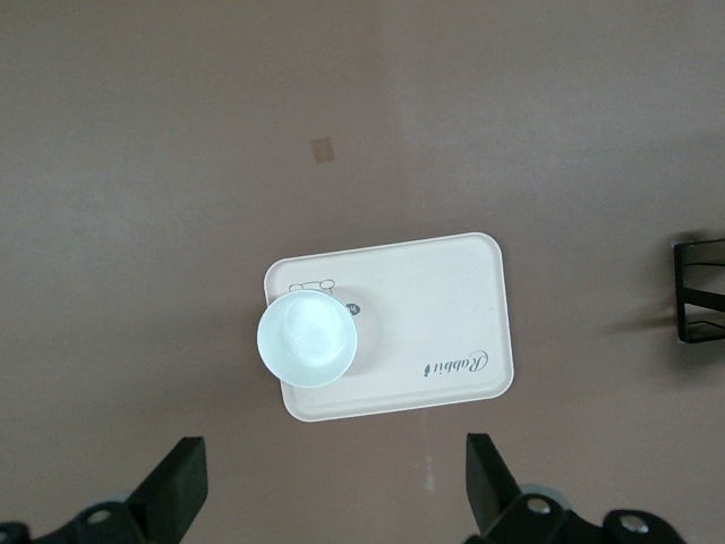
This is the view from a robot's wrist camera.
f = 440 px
1. Estimate the distance from the camera to the cream tray at (x=453, y=329).
A: 346 mm
B: 576 mm
B
2. Hey, how wide's the white bowl at (x=307, y=338)?
A: 35 mm
B: 122 mm
C: 19 mm
D: 65 mm
B
3. So how far away from us is the white bowl at (x=307, y=338) in this picture?
A: 281 mm
B: 563 mm
C: 1132 mm
B
